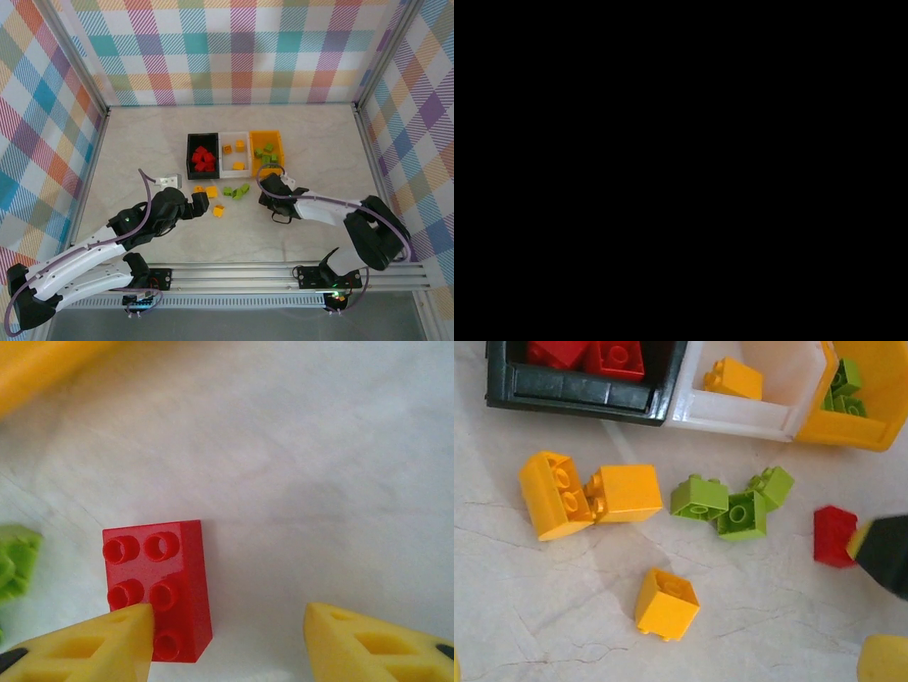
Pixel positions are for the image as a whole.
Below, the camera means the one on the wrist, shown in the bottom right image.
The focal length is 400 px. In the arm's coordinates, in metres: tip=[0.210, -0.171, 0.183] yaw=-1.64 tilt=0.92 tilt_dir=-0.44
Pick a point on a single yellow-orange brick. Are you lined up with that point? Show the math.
Single yellow-orange brick: pixel (667, 605)
Spot straight below the gripper: (533, 665)
Error right in the image ≈ 0.075 m
Error up in the image ≈ 0.035 m
Image right, in the arm's axes = (cos(yaw), sin(yaw)) = (cos(-1.64), sin(-1.64)) = (-0.069, -0.998)
Image up, in the arm's axes = (-sin(yaw), cos(yaw)) = (0.998, -0.069)
Move = error right × image right + error up × image up = 0.075 × (-0.069, -0.998) + 0.035 × (0.998, -0.069) = (0.030, -0.077) m
Target = tip + move = (0.210, -0.171) + (0.030, -0.077) = (0.240, -0.248) m
Length of the move = √(0.030² + (-0.077)²) = 0.083 m
Lined up (within 0.02 m)? 0.083 ≥ 0.02, so no
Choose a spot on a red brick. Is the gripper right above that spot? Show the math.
Red brick: pixel (834, 536)
Spot straight below the gripper: (533, 665)
Error right in the image ≈ 0.235 m
Error up in the image ≈ 0.100 m
Image right, in the arm's axes = (cos(yaw), sin(yaw)) = (cos(-1.64), sin(-1.64)) = (-0.069, -0.998)
Image up, in the arm's axes = (-sin(yaw), cos(yaw)) = (0.998, -0.069)
Move = error right × image right + error up × image up = 0.235 × (-0.069, -0.998) + 0.100 × (0.998, -0.069) = (0.084, -0.241) m
Target = tip + move = (0.210, -0.171) + (0.084, -0.241) = (0.294, -0.412) m
Length of the move = √(0.084² + (-0.241)²) = 0.255 m
Lined up (within 0.02 m)? 0.255 ≥ 0.02, so no
